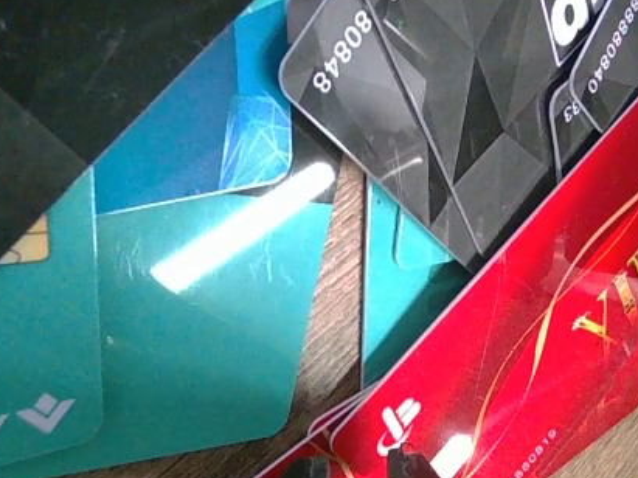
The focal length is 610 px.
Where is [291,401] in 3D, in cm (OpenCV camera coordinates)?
(-0.4, 2.4, 9.0)

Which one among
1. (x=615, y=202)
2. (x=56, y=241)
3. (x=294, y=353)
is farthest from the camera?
(x=615, y=202)

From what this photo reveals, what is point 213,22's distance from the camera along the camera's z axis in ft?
0.208

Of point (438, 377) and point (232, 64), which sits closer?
point (232, 64)

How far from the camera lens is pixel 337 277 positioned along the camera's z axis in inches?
3.50

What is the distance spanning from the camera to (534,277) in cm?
10.5

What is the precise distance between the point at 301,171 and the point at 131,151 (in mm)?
22

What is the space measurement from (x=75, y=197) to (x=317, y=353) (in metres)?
0.043

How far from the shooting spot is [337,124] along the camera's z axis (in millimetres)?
77

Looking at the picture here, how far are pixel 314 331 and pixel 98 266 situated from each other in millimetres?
34

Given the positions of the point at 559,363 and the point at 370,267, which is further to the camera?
the point at 559,363

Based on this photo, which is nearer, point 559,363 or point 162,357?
point 162,357

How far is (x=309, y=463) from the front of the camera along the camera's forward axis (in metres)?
0.087

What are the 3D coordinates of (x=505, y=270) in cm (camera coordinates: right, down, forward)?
(3.2, 0.5, 10.1)

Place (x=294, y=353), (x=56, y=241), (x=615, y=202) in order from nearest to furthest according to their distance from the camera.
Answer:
(x=56, y=241), (x=294, y=353), (x=615, y=202)

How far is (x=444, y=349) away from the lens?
9.9 cm

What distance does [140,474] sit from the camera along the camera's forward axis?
0.079 metres

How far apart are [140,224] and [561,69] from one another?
70 millimetres

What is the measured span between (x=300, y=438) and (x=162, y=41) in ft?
0.201

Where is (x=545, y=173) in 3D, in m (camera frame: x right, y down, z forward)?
(0.039, -0.011, 0.103)

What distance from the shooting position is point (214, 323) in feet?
0.256

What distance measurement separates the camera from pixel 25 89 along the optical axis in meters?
0.056
